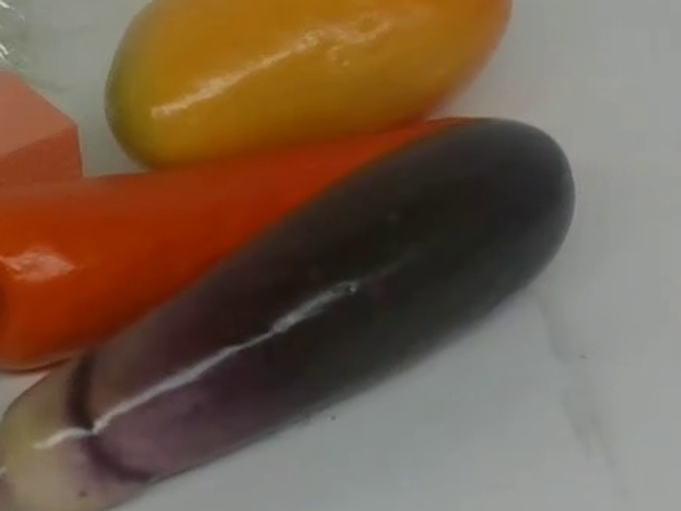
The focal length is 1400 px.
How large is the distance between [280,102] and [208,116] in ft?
0.062

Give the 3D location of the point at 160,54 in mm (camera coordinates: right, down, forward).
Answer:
(-45, -50, 353)

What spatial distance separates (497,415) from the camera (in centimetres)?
31.2

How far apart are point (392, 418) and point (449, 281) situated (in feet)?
0.107

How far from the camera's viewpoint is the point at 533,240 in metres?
0.324

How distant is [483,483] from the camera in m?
0.296

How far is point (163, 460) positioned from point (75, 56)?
19.4cm

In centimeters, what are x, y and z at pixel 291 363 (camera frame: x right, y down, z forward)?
(-1.0, 2.2, 29.0)

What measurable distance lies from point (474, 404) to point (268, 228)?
0.197 ft

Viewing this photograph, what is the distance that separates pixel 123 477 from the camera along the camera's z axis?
279 millimetres

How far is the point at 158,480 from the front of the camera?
0.960 feet

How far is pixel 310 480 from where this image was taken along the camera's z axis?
29.5 cm

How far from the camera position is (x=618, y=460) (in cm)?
30.3

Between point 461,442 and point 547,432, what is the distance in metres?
0.018

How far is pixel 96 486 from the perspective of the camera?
0.910 feet

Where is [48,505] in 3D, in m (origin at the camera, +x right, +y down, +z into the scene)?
(-0.059, 0.050, 0.277)

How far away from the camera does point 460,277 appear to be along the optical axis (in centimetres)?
31.1
